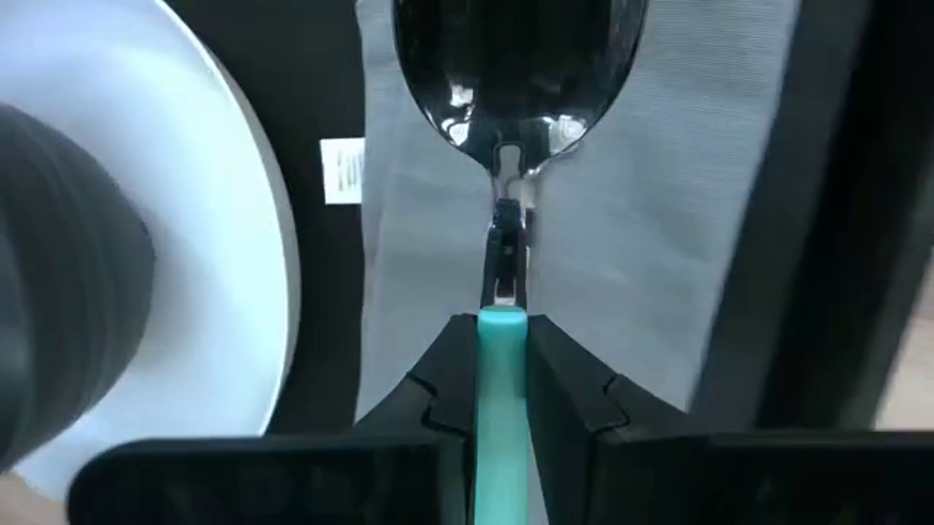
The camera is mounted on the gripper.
1. What is the distance between the camera and the plain teal handle? Answer in a sentence.
The camera is 3.8 in from the plain teal handle.
2. Work out how long the white label is. Tell me briefly.
About 1.0 in, I think.
3. What's the depth of the white label in this frame? Tell me briefly.
Roughly 7.3 in from the viewpoint.
